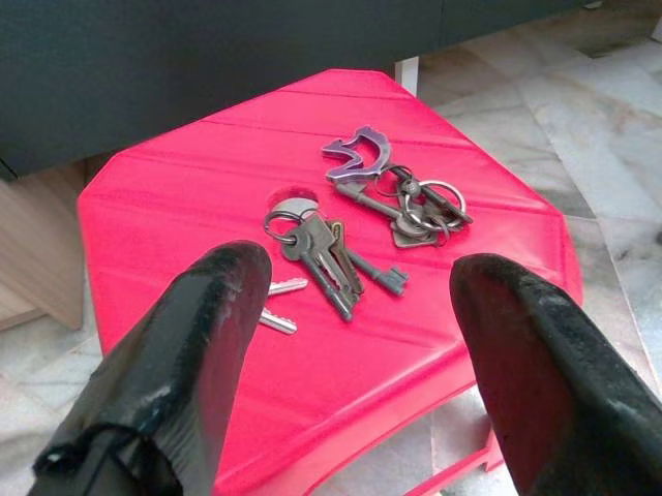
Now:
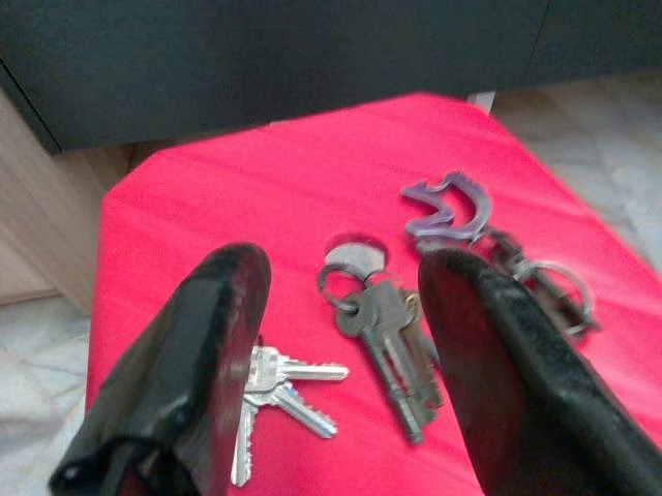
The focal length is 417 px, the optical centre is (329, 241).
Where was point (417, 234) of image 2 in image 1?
[335, 178]
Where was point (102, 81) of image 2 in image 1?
[46, 102]
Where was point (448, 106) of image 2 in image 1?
[356, 76]
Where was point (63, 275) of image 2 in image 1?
[44, 294]
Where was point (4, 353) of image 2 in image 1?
[0, 379]
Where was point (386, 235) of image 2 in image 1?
[312, 184]
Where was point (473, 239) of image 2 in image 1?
[377, 174]
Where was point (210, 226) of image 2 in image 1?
[173, 203]
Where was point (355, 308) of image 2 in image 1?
[294, 240]
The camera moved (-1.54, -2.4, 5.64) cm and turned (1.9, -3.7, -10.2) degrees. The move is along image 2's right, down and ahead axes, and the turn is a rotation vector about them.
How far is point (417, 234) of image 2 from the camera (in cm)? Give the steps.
In image 1: (335, 178)
Lens distortion: small
Corrected for the turn = (335, 178) rotated by (-1.9, 3.7, 10.2) degrees = (372, 196)
Shift in x = 372 - 417 = -45 px
Pixels from centre = 372 - 329 = 43 px
Depth = (focal length · move right - pixels from centre · move ahead) / shift = (417 · (-1.54) - 43 · 5.64) / (-45) = (-642.18 - 242.52) / (-45) = -884.7 / (-45) = 19.7 cm
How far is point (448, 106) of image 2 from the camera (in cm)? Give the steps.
In image 1: (356, 76)
Lens distortion: small
Corrected for the turn = (356, 76) rotated by (-1.9, 3.7, 10.2) degrees = (410, 100)
Shift in x = 410 - 448 = -38 px
Pixels from centre = 410 - 329 = 81 px
Depth = (focal length · move right - pixels from centre · move ahead) / shift = (417 · (-1.54) - 81 · 5.64) / (-38) = (-642.18 - 456.84) / (-38) = -1099.02 / (-38) = 28.9 cm
